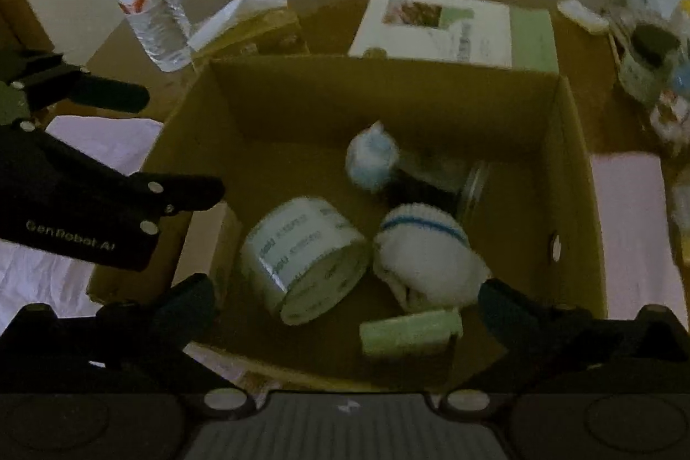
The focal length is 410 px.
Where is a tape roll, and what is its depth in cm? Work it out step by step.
Pixel: (302, 258)
Edges: (259, 299), (345, 218)
Size in the image = √((345 - 259)² + (299 - 218)²) = 118 px
Physical size ≈ 7.4 cm
Depth = focal length × physical size / size in the image = 410 × 7.4 / 118 = 25.7 cm
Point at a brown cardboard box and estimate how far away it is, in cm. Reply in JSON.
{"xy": [274, 126], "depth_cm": 37.1}
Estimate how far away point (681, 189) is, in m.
0.28
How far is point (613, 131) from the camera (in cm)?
36.2
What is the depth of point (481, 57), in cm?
41.1
